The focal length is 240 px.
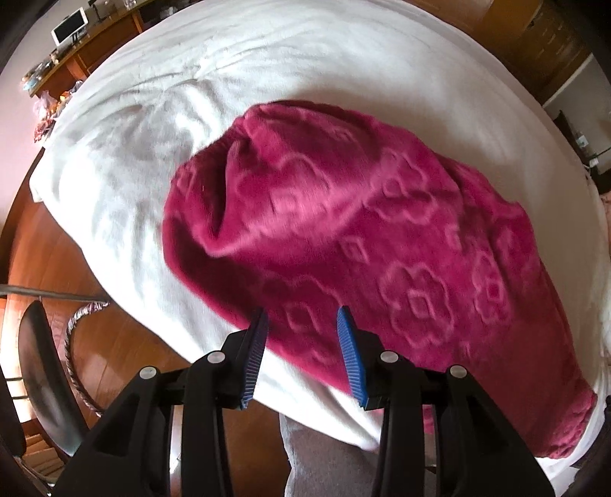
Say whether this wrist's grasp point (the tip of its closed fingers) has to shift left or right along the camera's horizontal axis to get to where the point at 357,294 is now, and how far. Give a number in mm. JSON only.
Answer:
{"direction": "right", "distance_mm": 45}

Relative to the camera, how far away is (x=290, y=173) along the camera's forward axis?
16.1 centimetres

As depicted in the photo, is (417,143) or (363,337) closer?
(363,337)

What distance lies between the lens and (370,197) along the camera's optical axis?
0.200m

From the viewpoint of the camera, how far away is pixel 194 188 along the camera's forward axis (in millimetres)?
163

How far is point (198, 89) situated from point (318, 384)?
0.434 m

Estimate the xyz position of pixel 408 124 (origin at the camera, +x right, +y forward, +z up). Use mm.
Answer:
(142, 265, 173)

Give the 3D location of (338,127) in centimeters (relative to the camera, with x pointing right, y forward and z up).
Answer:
(2.9, 18.0, 10.5)

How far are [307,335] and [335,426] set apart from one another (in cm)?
14.0

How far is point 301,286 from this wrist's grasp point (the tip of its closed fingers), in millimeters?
62

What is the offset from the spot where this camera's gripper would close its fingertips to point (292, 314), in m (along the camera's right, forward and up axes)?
(-0.009, 0.054, -0.015)

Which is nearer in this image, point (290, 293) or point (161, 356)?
point (290, 293)

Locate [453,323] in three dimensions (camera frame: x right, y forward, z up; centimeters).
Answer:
(14.2, 18.5, -6.7)

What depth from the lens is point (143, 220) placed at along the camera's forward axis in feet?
0.784

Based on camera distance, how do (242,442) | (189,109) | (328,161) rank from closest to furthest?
(328,161)
(189,109)
(242,442)

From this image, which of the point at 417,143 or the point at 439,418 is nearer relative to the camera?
the point at 439,418

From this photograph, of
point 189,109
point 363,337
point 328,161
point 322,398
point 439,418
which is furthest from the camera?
point 189,109

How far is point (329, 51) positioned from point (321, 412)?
0.499m

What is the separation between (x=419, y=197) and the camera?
0.200m

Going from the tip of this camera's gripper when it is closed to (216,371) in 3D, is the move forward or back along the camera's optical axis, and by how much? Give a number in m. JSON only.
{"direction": "back", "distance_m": 0.061}

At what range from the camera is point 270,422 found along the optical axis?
728 mm

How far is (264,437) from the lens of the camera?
0.715m

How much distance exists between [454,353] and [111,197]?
1.464 ft

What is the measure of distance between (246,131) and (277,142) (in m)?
0.044

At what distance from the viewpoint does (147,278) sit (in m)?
0.229

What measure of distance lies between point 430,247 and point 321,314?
0.379 feet

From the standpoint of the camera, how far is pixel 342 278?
194 millimetres
